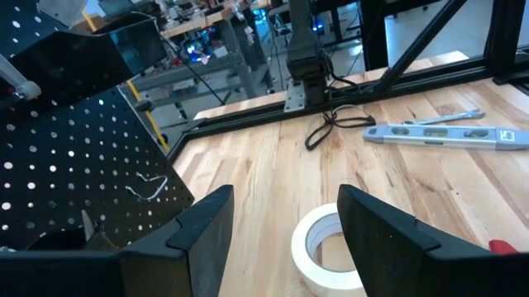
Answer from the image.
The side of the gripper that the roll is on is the right.
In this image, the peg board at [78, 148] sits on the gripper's left.
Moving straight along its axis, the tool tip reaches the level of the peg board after 181 millimeters.
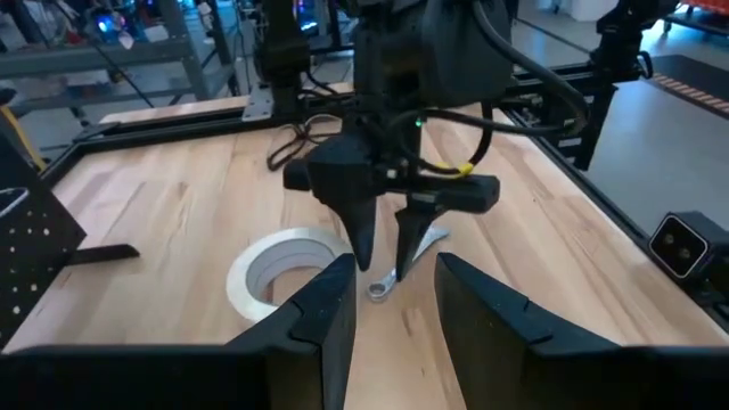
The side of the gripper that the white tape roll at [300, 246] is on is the left.
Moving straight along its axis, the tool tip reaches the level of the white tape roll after 232 millimeters.
